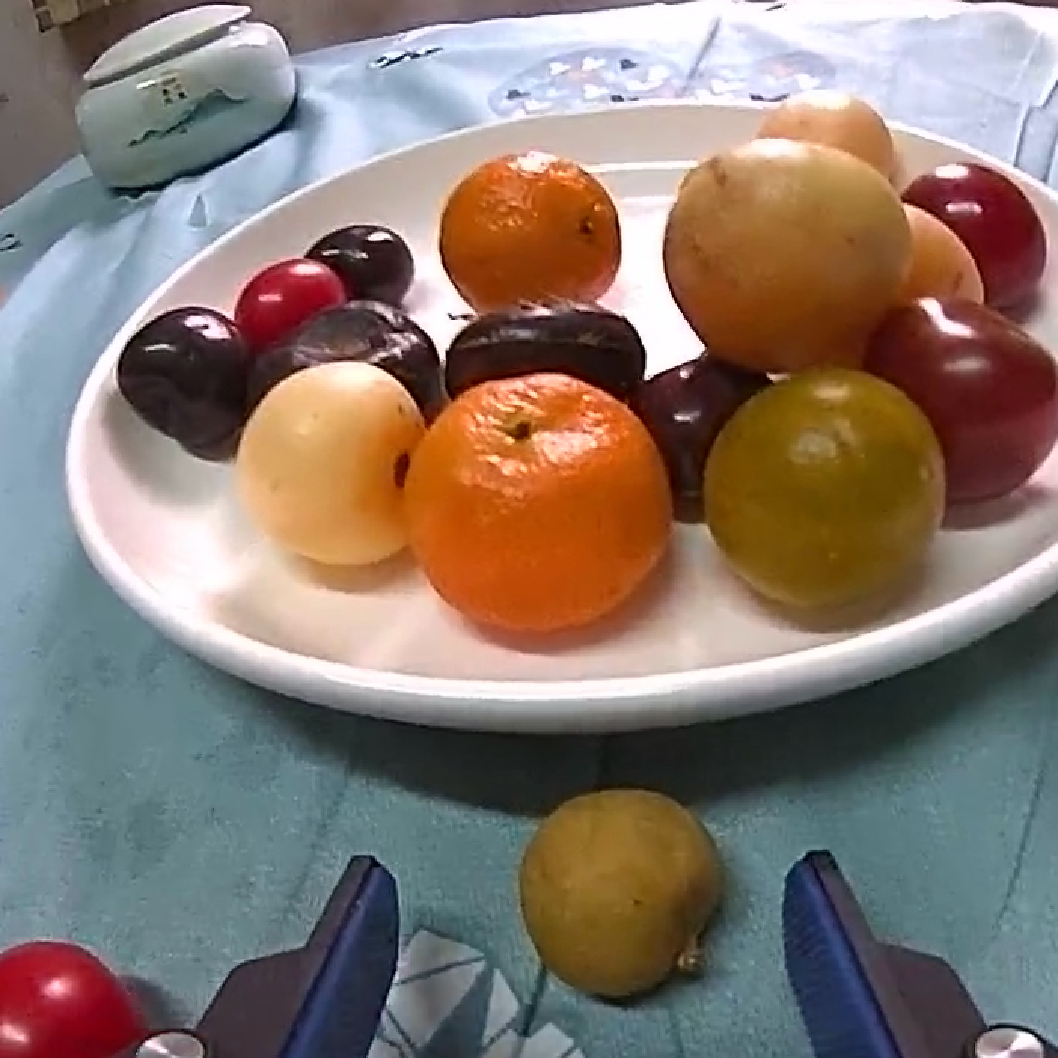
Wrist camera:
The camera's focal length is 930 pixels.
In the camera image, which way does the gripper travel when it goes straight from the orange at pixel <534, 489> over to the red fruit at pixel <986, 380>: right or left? right
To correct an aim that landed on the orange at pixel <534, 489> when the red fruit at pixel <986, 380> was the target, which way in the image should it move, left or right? right
